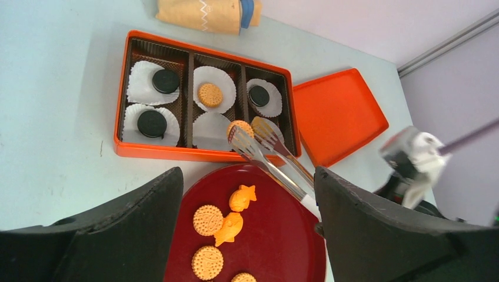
Should you shift left or right to be lined up with the tan cookie @ column 208, row 217?
Left
How long is a straight line from the fingertips to the plate @ column 276, row 252?
~35.6 cm
Distance the end effector must still advance to come level with the orange box @ column 179, row 56?
~33.8 cm
